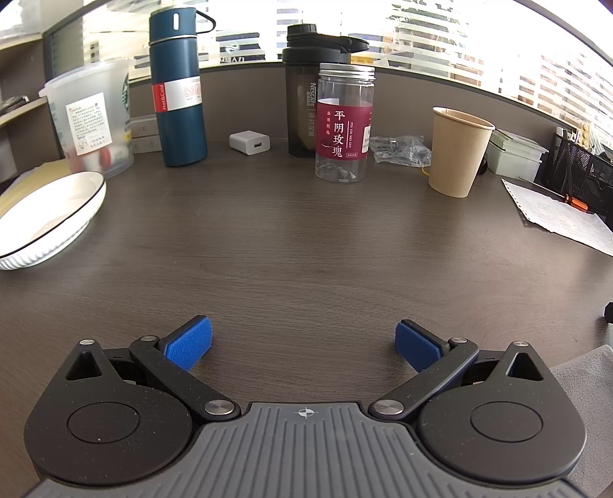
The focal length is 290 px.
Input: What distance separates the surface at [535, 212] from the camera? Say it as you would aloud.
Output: twenty-nine centimetres
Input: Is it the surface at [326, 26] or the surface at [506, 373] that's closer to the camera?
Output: the surface at [506, 373]
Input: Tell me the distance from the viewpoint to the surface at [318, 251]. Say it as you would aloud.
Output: twenty-two centimetres
